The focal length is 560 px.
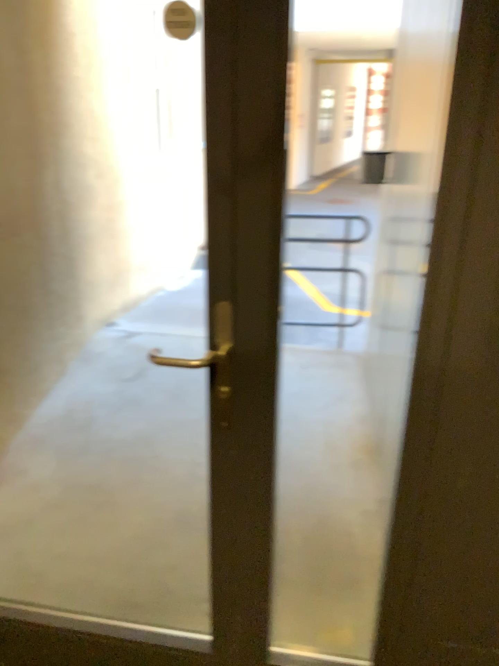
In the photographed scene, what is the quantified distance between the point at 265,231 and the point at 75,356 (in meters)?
2.80

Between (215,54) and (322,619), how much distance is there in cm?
160

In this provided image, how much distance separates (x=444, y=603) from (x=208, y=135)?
1.12 metres

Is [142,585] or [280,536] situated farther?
[280,536]

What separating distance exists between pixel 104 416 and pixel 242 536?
1764mm

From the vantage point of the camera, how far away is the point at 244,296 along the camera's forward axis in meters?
1.09

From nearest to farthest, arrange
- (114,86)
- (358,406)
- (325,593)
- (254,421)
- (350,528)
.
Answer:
(254,421)
(325,593)
(350,528)
(358,406)
(114,86)

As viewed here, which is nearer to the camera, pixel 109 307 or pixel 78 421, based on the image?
pixel 78 421

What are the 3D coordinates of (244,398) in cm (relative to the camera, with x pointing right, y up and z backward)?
(-1, -15, -117)

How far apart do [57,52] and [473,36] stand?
10.2 feet

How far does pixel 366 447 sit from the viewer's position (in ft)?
8.71

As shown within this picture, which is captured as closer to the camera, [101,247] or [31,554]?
[31,554]

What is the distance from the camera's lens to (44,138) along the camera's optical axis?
312 centimetres

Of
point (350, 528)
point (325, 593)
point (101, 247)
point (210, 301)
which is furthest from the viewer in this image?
point (101, 247)

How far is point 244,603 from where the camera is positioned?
1.37 m

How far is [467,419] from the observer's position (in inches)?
43.2

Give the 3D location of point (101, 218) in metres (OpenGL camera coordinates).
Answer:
(-0.99, 0.72, -3.78)

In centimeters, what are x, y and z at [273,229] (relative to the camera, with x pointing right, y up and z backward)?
(4, 18, -103)

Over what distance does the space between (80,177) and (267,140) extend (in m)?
2.97

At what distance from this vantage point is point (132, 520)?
2.19 m

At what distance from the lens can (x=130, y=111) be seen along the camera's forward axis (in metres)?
3.25

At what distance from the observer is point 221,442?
1214 mm

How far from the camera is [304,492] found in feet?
7.89
